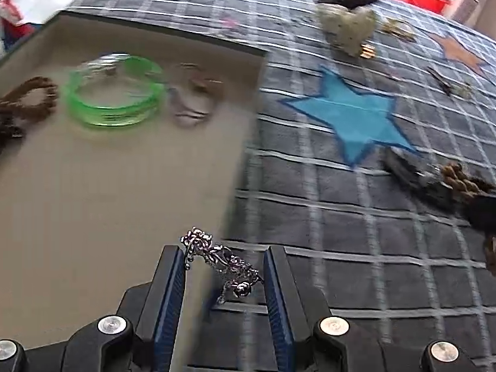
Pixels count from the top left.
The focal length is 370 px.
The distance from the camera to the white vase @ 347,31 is 37.4 cm.
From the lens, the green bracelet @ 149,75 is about 29.5 cm away.
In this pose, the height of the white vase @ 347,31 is 5.2 cm.
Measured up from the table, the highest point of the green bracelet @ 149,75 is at 1.6 cm.
